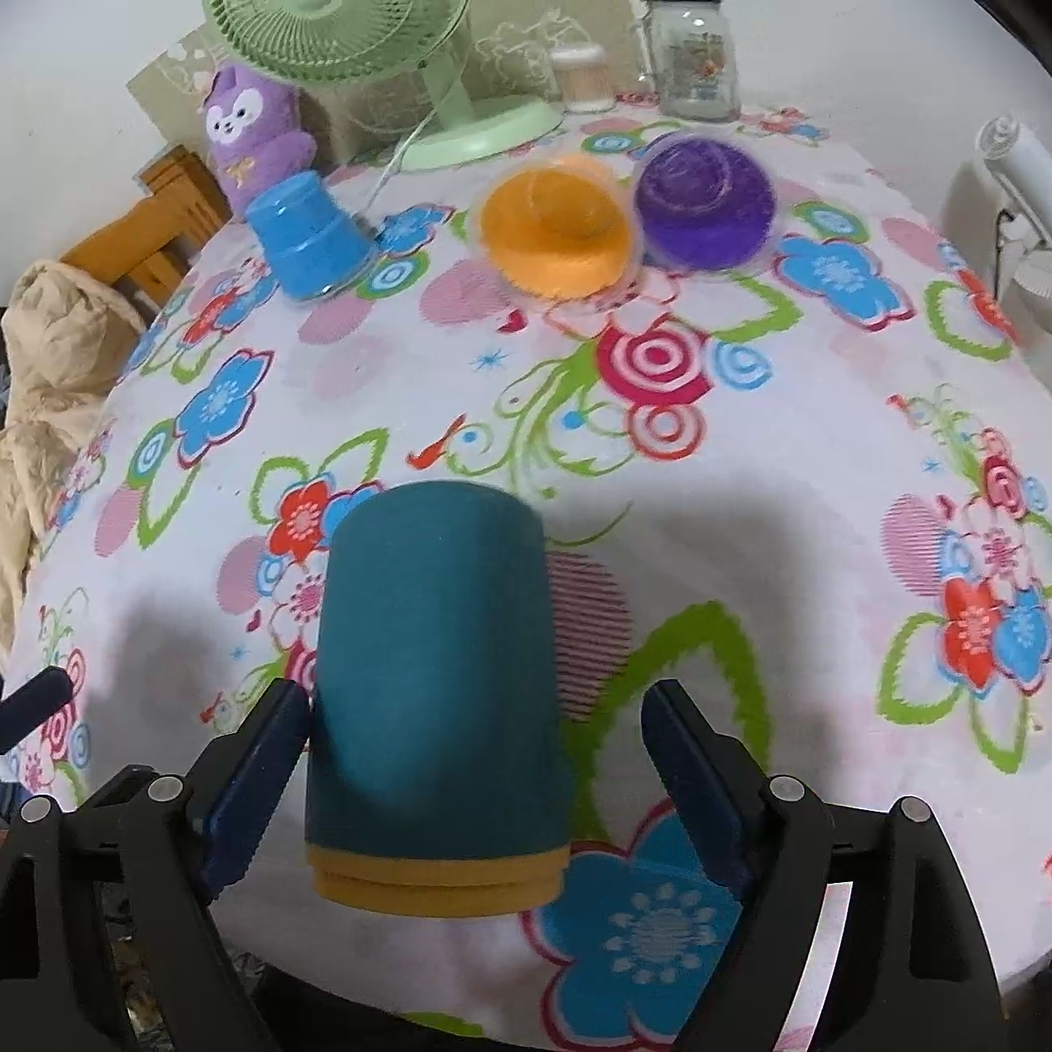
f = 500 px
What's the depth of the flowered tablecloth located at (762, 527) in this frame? approximately 6 inches
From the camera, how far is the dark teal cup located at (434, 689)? approximately 4 inches
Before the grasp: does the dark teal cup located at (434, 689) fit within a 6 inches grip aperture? yes
